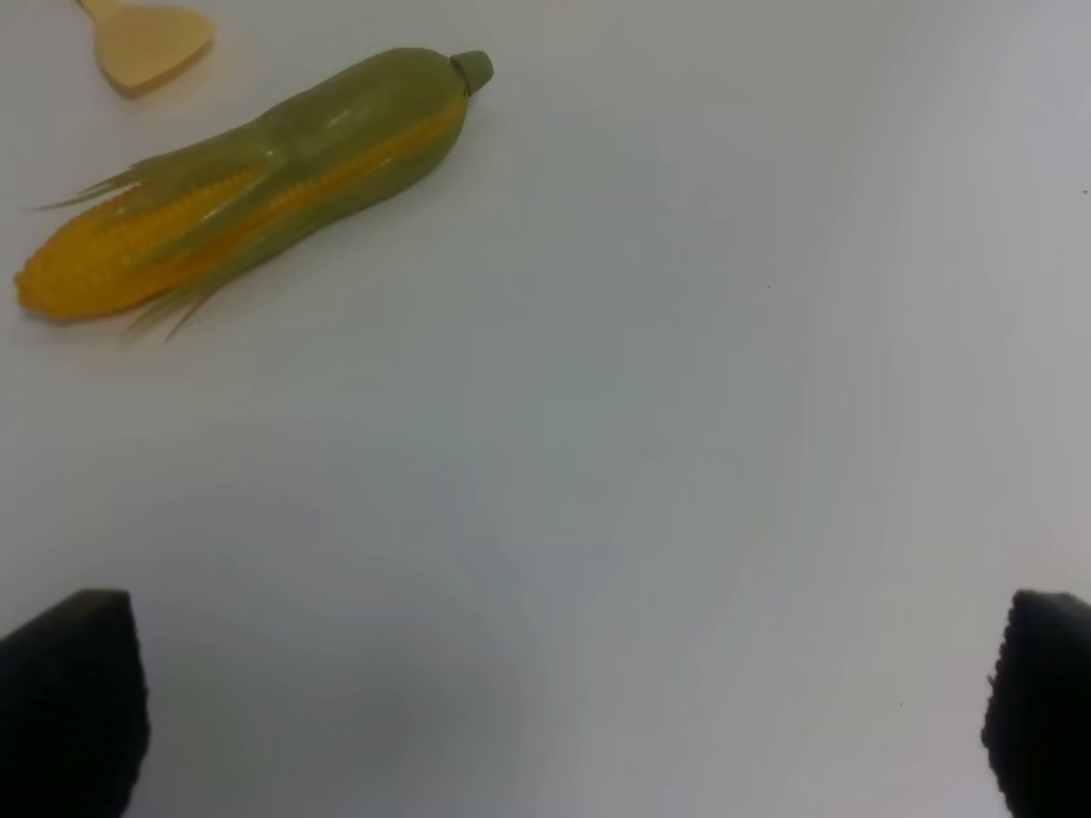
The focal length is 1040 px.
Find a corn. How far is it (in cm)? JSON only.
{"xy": [239, 184], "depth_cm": 39.6}
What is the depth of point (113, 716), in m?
0.111
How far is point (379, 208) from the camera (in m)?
0.438
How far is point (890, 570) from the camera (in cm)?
36.9
